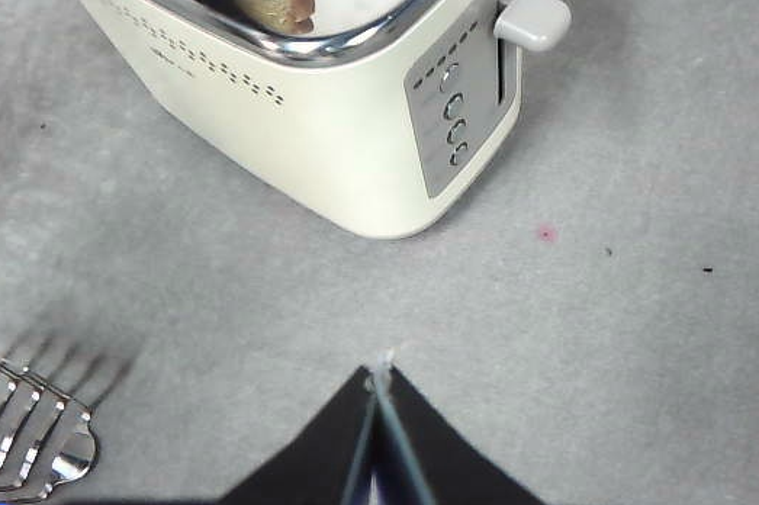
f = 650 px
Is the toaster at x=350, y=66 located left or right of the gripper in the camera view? left
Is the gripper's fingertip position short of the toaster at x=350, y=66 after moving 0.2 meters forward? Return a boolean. false
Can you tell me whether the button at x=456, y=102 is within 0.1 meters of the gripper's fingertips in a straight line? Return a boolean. false
